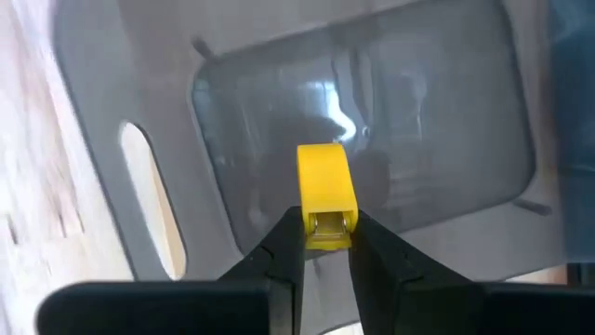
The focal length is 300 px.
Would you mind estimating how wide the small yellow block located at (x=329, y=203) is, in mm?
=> 17 millimetres
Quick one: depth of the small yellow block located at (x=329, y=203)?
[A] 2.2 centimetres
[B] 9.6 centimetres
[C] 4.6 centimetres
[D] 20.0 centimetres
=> B
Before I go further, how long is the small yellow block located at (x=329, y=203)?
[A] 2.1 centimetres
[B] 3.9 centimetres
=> B
